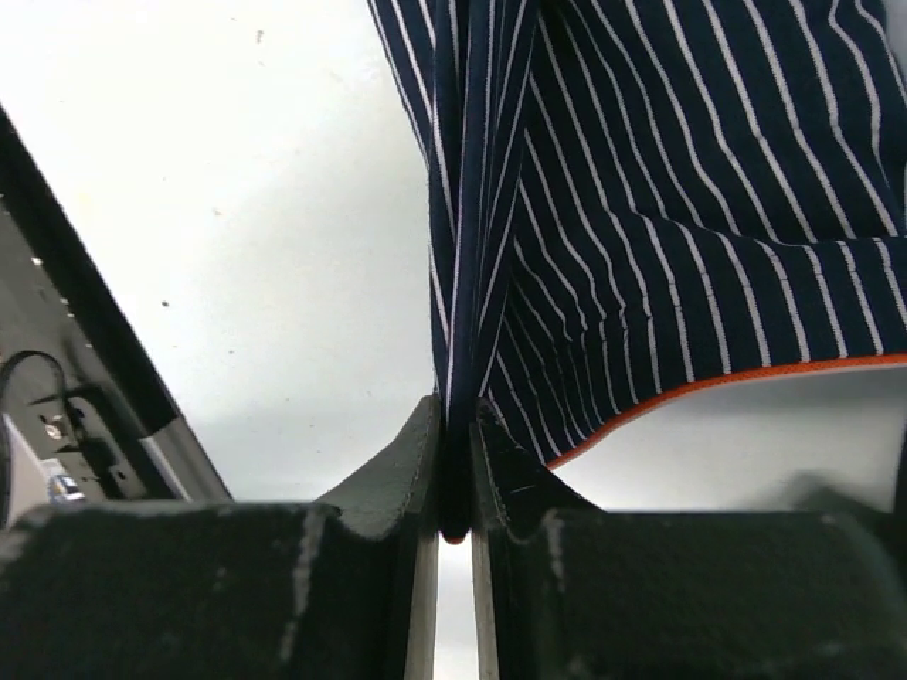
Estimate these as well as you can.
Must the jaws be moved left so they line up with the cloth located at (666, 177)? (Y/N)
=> N
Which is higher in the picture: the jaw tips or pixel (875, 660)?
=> the jaw tips
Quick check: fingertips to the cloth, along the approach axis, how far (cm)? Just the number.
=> 3.7
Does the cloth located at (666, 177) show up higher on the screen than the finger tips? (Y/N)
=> Y
